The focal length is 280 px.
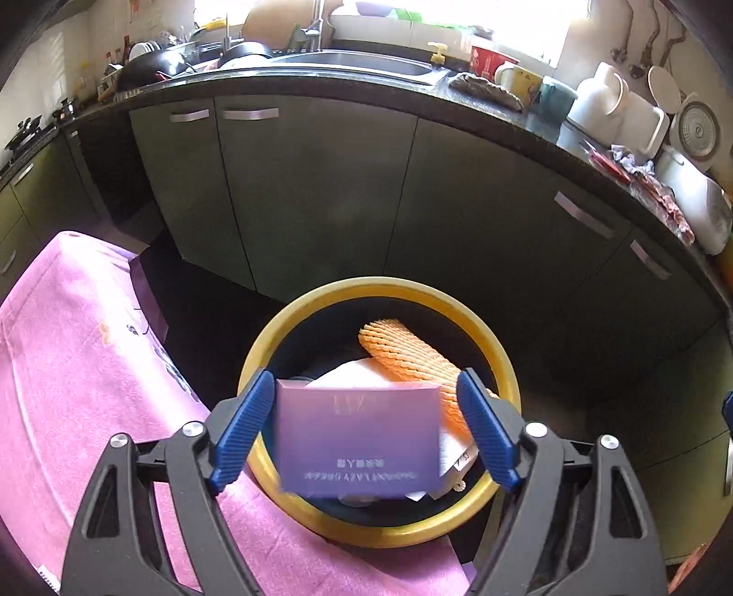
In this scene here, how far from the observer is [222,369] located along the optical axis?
81.6 cm

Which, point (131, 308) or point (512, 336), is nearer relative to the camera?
point (131, 308)

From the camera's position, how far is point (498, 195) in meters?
0.395

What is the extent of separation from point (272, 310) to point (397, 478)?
916 mm

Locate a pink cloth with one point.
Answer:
(68,390)

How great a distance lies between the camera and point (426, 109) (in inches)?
13.03

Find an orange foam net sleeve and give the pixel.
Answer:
(403, 355)

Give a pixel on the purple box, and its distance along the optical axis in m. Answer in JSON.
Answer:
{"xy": [360, 442], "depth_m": 0.109}

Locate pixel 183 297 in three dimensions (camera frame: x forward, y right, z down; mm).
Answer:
(937, -701, -12)

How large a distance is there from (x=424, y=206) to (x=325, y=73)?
0.289 m

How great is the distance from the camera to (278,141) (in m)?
0.453

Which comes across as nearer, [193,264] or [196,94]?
[196,94]

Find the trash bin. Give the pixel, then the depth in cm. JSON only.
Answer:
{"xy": [506, 366], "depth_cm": 23.0}

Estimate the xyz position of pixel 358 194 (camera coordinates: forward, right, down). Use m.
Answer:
(0.499, -0.009, -0.196)

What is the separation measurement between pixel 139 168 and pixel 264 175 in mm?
555

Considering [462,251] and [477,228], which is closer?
[477,228]

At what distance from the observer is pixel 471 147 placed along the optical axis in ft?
1.157

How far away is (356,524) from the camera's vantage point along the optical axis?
0.506 feet

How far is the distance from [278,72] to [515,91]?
1.619 feet

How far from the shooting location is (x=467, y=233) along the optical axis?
477 mm

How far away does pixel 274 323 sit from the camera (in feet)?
0.756

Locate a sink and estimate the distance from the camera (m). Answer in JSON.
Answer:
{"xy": [352, 62], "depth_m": 0.584}
